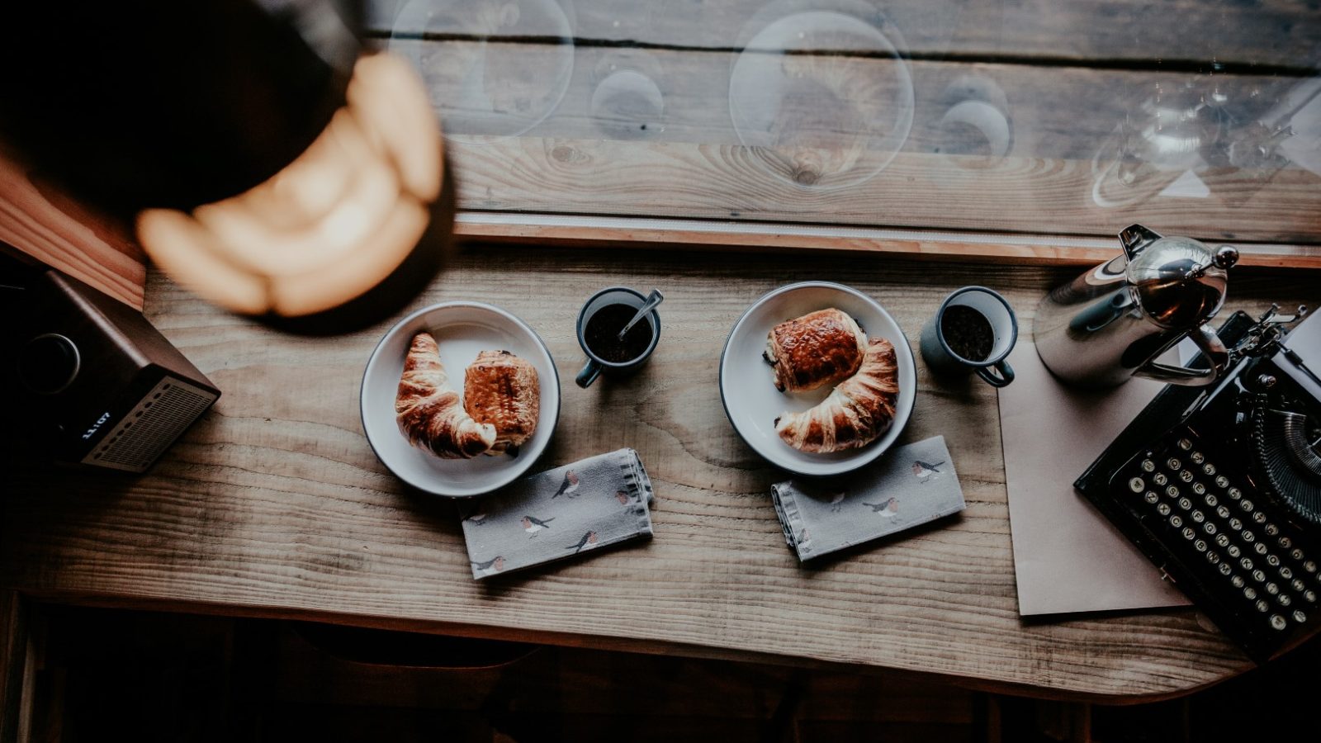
Which object, the vintage radio or pixel (323, 431), has more distance to the camera?
Answer: Pixel (323, 431) is more distant.
Which object, the silver teapot or the white ceramic bowl at pixel (455, 354), has more distance to the camera?
Answer: The white ceramic bowl is more distant.
Work out how far the grey napkin at pixel (559, 513) is from the camera's viewpoint. A rough figure will do.
Answer: The depth is 83 cm.
